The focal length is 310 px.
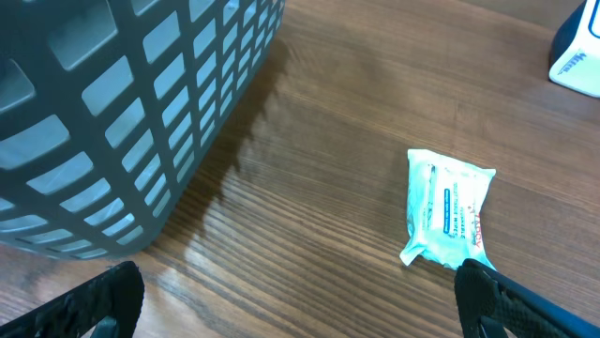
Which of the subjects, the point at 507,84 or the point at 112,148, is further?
the point at 507,84

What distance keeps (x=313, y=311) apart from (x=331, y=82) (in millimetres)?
269

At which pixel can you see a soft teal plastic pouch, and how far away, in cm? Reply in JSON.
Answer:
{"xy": [447, 208], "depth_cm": 25.8}

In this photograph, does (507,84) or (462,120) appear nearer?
(462,120)

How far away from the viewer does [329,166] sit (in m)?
0.315

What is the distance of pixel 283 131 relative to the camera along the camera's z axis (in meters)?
0.333

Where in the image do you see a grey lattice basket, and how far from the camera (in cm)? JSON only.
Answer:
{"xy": [140, 103], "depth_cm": 14.3}

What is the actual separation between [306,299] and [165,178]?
142 millimetres

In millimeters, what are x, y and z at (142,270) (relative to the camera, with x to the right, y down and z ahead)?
(-125, 80, 240)

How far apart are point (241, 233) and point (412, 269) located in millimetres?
153

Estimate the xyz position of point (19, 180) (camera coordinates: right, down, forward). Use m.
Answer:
(-0.097, 0.004, 0.103)

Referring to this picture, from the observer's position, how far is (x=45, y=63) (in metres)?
0.090

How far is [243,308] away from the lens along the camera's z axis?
234mm

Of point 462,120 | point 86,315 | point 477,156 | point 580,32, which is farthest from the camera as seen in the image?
point 580,32

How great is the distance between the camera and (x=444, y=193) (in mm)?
269

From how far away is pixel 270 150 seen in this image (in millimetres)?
317

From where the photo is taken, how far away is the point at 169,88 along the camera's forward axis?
0.526 ft

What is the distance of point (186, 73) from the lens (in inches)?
6.74
